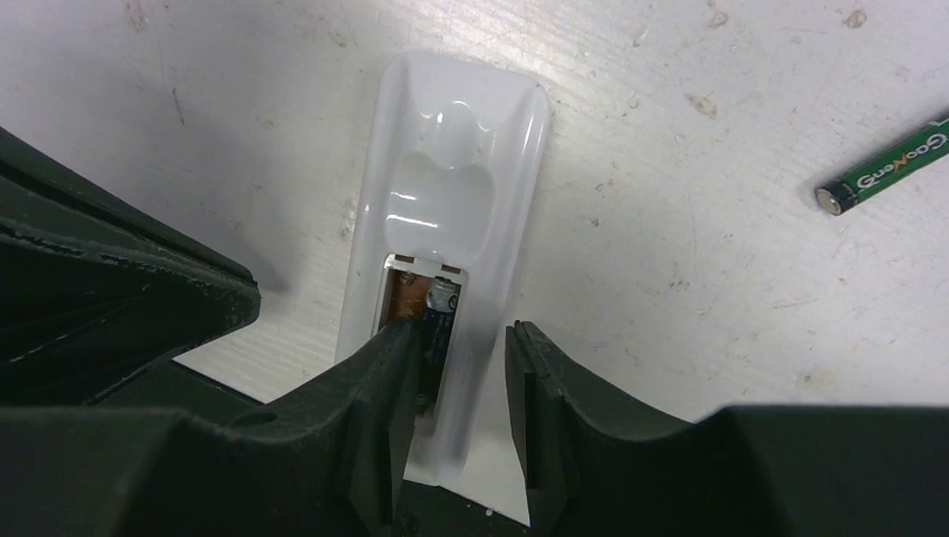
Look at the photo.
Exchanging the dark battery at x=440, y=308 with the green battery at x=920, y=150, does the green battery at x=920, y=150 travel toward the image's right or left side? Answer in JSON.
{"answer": "left"}
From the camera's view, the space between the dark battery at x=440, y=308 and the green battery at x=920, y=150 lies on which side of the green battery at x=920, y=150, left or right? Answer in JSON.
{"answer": "left"}
